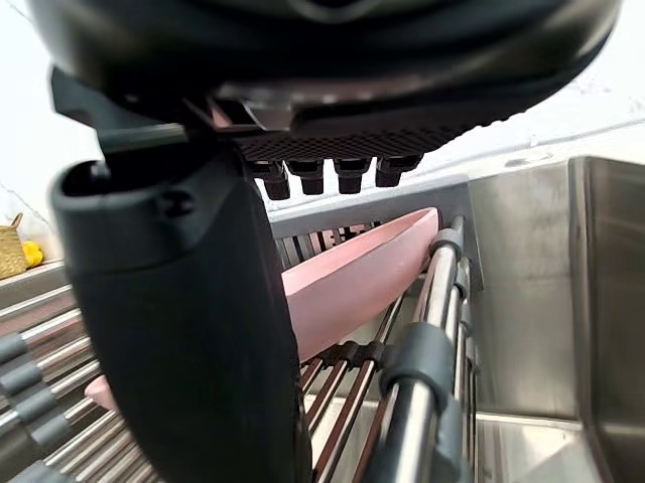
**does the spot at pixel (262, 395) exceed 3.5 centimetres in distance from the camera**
Yes

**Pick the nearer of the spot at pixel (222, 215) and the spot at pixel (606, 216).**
The spot at pixel (222, 215)

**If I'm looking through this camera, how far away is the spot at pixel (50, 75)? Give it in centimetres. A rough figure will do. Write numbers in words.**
Five centimetres

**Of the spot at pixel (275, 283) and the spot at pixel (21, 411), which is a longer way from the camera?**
The spot at pixel (21, 411)

